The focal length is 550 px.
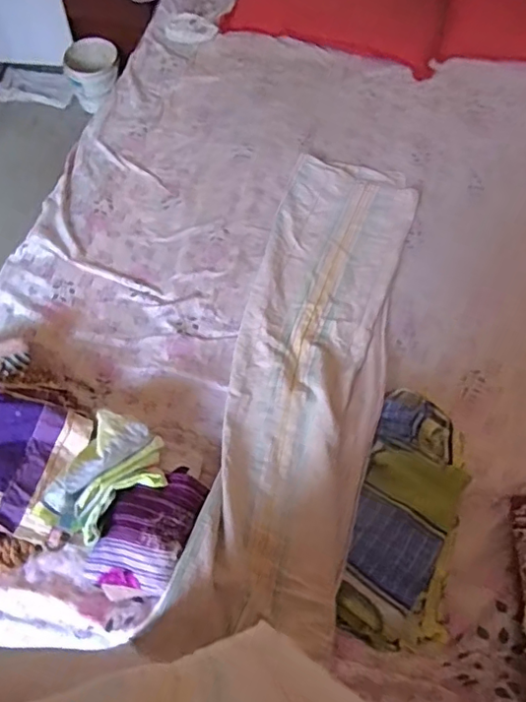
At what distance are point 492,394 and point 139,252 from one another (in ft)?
2.648

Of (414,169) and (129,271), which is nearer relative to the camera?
(129,271)

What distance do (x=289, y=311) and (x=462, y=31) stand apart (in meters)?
1.030

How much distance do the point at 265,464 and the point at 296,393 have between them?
0.157m

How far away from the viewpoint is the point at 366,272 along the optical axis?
1241 mm

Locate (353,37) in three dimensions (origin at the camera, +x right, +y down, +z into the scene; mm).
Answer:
(255, -897, 1626)

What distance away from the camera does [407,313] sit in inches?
46.82

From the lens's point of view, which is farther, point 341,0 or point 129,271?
point 341,0

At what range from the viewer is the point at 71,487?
83.7 cm

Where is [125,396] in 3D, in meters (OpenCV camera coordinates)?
(-0.273, 0.090, 1.068)

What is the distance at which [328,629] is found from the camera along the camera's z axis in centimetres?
84.6

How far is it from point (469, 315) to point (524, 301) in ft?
0.413

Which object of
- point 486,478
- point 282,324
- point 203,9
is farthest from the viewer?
point 203,9

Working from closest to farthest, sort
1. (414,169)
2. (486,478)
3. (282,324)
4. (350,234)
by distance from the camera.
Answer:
1. (486,478)
2. (282,324)
3. (350,234)
4. (414,169)

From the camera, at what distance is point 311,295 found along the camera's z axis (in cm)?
120.4

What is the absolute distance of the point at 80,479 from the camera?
0.845 m

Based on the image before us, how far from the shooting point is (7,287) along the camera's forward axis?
116.0cm

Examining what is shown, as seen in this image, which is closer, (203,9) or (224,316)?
(224,316)

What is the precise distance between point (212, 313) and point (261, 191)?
0.357 metres

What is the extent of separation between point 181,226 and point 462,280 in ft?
2.115

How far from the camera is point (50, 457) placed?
918mm

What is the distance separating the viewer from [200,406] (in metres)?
1.080

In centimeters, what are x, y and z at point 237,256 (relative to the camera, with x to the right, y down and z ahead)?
(-5.9, -21.3, 125.0)
